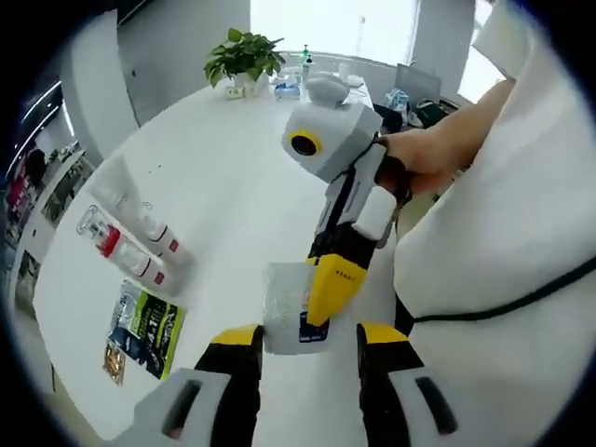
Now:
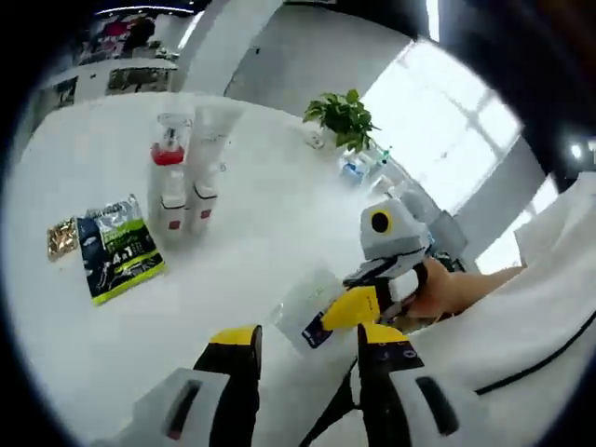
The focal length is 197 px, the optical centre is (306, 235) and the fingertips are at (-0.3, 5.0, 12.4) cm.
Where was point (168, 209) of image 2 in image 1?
[143, 275]
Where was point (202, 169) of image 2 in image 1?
[137, 222]
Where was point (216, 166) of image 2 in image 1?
[143, 210]
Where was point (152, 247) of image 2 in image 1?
[164, 304]
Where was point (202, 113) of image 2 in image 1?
[97, 190]
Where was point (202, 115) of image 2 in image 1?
[99, 191]
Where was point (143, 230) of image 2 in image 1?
[150, 298]
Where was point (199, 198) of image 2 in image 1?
[157, 242]
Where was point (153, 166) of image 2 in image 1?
[107, 258]
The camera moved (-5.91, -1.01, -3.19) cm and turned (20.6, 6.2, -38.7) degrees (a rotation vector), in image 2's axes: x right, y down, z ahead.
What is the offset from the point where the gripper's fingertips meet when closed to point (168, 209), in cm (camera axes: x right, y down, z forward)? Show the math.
Match in image 1: (143, 275)
Lens distortion: too large to triangulate
Depth by eye ~ 17.4 cm
Right of the camera ~ -15.0 cm
Down from the camera ~ -2.8 cm
From the fingertips = (right, down, depth) - fingertips = (-15.0, -2.8, 17.4) - (-0.3, 5.0, 12.4) = (-14.7, -7.8, 5.0) cm
Between the fingers? no
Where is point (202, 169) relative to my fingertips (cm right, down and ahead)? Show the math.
Match in image 1: (137, 222)
Lens distortion: too large to triangulate
Depth by eye ~ 20.8 cm
Right of the camera ~ -12.8 cm
Down from the camera ~ -8.1 cm
From the fingertips = (right, down, depth) - fingertips = (-12.8, -8.1, 20.8) - (-0.3, 5.0, 12.4) = (-12.5, -13.1, 8.4) cm
Between the fingers? no
